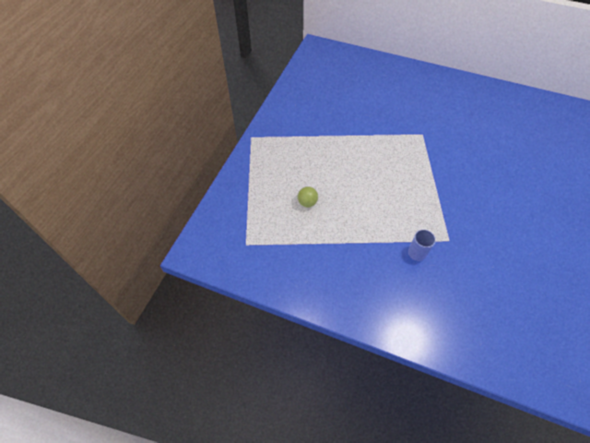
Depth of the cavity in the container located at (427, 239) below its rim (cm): 5.1 centimetres
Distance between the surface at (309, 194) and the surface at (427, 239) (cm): 23.8 centimetres
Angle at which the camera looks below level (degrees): 58 degrees
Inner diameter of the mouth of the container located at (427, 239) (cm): 3.5 centimetres
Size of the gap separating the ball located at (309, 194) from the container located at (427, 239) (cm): 19.7 centimetres
